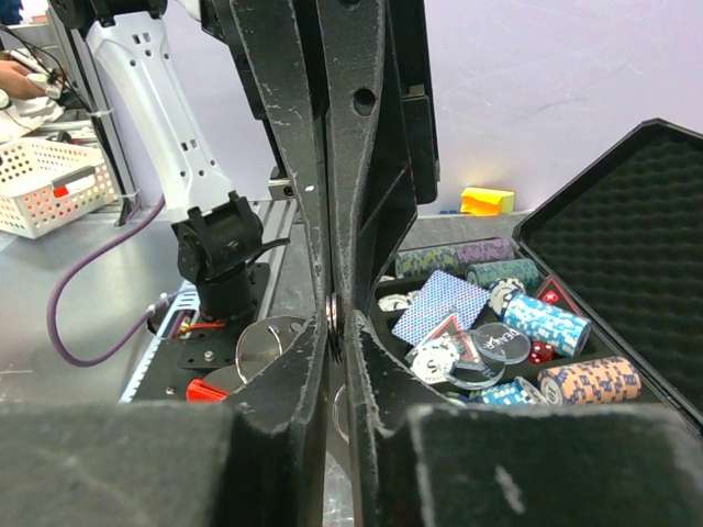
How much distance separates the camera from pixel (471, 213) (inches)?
31.5 in.
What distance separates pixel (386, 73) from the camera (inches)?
6.6 in.
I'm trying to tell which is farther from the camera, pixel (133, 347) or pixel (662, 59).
Pixel (662, 59).
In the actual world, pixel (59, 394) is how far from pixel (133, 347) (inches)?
3.4 in.
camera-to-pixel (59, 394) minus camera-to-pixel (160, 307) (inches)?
-4.4 in.
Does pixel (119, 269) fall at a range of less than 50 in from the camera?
Yes.
